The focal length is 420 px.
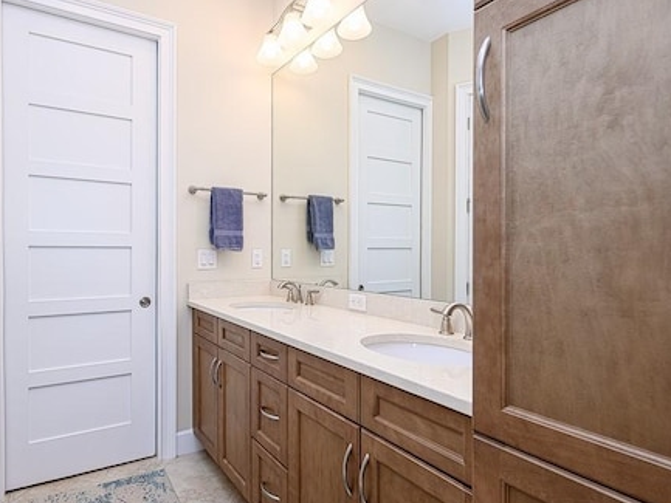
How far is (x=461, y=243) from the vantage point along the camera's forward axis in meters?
1.65

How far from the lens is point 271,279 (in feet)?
8.60

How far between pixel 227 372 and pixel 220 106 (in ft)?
5.03

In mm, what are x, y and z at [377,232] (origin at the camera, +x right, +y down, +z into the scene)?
(182, -87, 2015)

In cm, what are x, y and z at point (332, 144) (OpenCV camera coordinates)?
(-3, -57, 227)

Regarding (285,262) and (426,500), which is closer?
(426,500)

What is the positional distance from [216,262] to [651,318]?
2.11 meters

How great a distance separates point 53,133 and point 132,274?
2.66ft

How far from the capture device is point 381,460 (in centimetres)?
108

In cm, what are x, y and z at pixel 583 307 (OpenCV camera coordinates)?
(37, 9, 71)

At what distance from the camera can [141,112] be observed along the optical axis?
86.1 inches

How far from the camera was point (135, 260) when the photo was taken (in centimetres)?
217

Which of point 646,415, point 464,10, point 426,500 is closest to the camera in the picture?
point 646,415

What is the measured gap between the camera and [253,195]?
2544 mm

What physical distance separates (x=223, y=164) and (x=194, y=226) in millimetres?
417

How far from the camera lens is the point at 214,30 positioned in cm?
241

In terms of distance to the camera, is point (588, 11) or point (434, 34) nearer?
point (588, 11)

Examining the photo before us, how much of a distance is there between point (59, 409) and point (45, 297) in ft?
1.87

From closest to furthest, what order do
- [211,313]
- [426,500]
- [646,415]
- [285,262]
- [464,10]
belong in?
[646,415]
[426,500]
[464,10]
[211,313]
[285,262]

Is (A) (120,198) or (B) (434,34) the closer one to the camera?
(B) (434,34)

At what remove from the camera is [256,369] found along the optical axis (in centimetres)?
163

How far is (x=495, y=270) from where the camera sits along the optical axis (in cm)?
81

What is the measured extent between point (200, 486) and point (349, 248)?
1378 mm
